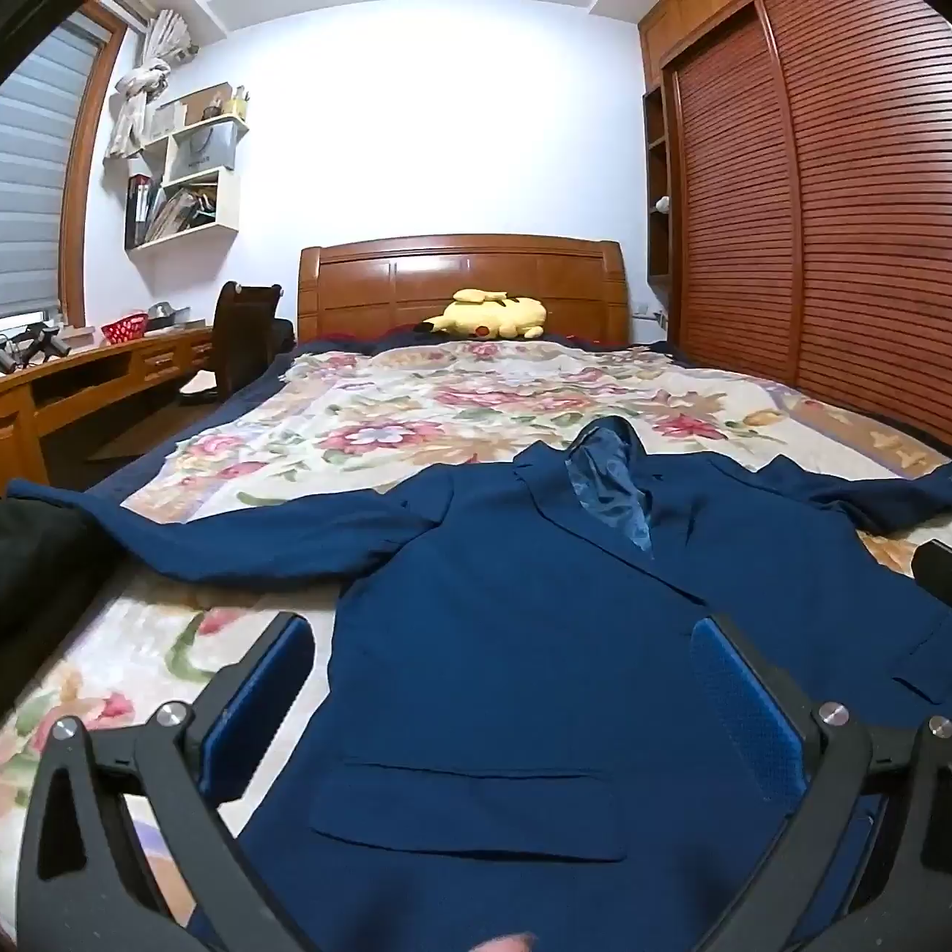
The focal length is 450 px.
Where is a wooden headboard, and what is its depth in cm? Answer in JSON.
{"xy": [461, 283], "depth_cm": 175.9}
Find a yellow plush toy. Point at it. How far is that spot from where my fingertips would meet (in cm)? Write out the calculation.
Where the fingertips would meet: at (503, 605), depth ≈ 13.1 cm
Yellow plush toy: at (491, 317), depth ≈ 161.3 cm
Ahead = object depth - fingertip depth = 161.3 - 13.1 = 148.2 cm
Right of the fingertips ≈ -5.1 cm
Down from the fingertips ≈ -67.4 cm
Total distance = √(ahead² + right² + down²) = √(148.2² + (-5.1)² + (-67.4)²) = 162.9 cm
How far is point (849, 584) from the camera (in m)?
0.28
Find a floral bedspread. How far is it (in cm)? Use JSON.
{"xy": [392, 418], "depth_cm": 82.2}
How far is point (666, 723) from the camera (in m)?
0.19
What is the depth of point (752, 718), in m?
0.07
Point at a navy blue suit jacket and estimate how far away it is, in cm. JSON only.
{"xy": [545, 623], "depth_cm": 27.5}
